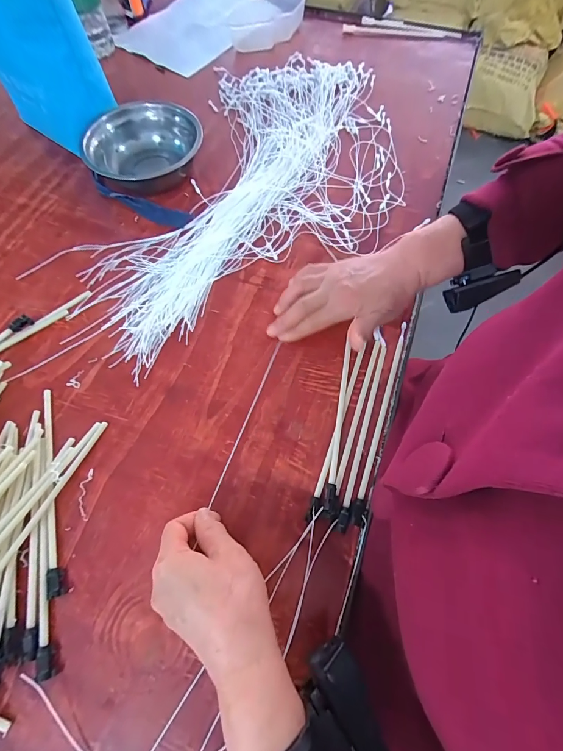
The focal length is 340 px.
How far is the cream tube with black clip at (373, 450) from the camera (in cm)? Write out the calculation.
Endpoints: (401, 326), (355, 525)
Actual size ≈ 21.3 cm
Size in pixels = sqrt((401 - 355)^2 + (525 - 326)^2) = 204 px
Distance = focal length * actual size / size in pixels = 340 * 21.3 / 204 = 35.5 cm
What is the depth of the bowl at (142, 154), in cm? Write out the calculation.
Endpoints: (81, 142), (202, 142)
Actual size ≈ 17.8 cm
Size in pixels = 202 - 81 = 121 px
Distance = focal length * actual size / size in pixels = 340 * 17.8 / 121 = 50.0 cm
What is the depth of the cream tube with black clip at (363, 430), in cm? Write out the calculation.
Endpoints: (381, 337), (344, 530)
Actual size ≈ 20.3 cm
Size in pixels = sqrt((381 - 344)^2 + (530 - 337)^2) = 197 px
Distance = focal length * actual size / size in pixels = 340 * 20.3 / 197 = 35.0 cm
